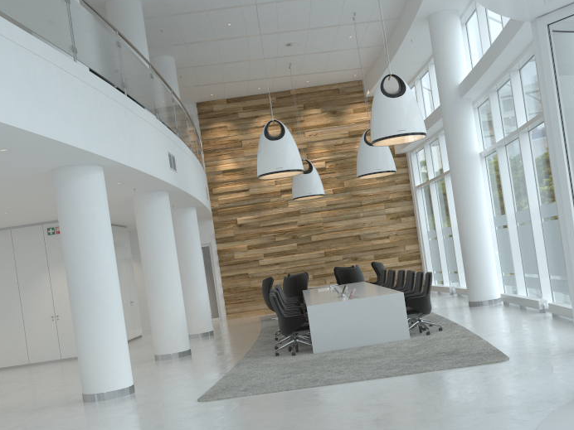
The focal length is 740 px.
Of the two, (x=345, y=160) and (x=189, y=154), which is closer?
(x=189, y=154)

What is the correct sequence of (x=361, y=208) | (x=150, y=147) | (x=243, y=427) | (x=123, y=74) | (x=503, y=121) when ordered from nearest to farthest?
1. (x=243, y=427)
2. (x=123, y=74)
3. (x=150, y=147)
4. (x=503, y=121)
5. (x=361, y=208)

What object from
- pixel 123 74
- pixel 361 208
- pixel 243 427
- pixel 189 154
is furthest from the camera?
pixel 361 208

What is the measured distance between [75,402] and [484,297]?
8.48 metres

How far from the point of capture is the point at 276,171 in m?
13.5

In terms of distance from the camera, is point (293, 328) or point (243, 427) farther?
point (293, 328)

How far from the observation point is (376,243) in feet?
73.4

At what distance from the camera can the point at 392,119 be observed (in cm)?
1111

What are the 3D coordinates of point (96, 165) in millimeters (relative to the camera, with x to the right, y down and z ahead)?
(-2525, -655, 10033)

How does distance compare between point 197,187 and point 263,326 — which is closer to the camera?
point 197,187

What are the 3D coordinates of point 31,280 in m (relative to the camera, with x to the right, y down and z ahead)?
(-5.62, 1.45, 16.56)

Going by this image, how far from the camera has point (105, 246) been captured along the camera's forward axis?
32.6 feet

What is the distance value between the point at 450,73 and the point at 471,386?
375 inches

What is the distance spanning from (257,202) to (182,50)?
629 cm

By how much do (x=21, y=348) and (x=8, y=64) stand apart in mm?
10579

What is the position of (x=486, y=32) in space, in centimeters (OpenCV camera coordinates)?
(392, -358, 1441)

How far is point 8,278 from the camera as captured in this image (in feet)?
54.5

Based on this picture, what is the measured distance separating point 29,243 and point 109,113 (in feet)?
24.9

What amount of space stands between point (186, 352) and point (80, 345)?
13.2 feet

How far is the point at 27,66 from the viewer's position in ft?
25.6

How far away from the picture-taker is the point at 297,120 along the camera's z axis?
22706mm

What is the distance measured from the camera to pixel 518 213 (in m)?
13.9

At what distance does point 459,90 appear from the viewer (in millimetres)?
15086
